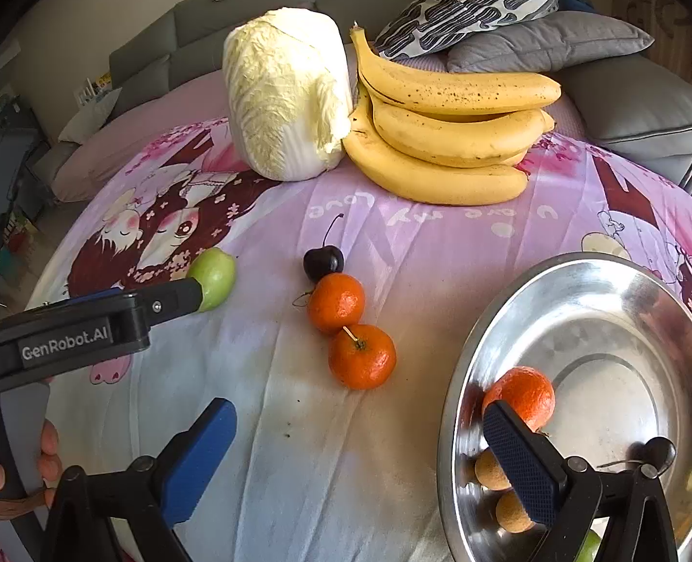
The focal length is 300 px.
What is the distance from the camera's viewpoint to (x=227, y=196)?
0.958 ft

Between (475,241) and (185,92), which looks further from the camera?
(185,92)

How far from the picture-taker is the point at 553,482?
50mm

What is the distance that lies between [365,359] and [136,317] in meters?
0.11

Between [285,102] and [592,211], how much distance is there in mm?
283

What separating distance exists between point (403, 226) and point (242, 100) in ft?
0.53

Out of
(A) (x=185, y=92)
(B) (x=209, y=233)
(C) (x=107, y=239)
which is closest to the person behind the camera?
(B) (x=209, y=233)

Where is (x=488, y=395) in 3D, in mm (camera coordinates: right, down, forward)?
(70, 55, 126)

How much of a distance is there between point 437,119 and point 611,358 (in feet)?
0.73

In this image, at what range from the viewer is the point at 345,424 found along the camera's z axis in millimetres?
152

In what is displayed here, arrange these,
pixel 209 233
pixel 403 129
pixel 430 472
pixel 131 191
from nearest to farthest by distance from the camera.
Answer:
pixel 430 472, pixel 403 129, pixel 209 233, pixel 131 191

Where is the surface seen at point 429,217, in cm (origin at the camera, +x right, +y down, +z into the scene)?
(6.7, -5.2, 22.9)

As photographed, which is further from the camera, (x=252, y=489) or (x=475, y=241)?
(x=475, y=241)

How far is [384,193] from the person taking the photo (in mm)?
250

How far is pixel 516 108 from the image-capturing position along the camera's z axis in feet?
0.62

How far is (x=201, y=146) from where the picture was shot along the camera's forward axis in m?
0.39

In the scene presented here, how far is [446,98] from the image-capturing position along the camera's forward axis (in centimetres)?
19.0

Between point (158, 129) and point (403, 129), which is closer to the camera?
point (403, 129)

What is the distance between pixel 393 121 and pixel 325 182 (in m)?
0.09

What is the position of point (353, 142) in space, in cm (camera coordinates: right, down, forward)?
(0.6, -11.8, 23.4)

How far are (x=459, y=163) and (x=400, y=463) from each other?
0.21 metres

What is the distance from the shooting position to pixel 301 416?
0.16 meters

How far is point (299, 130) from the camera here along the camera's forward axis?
213mm
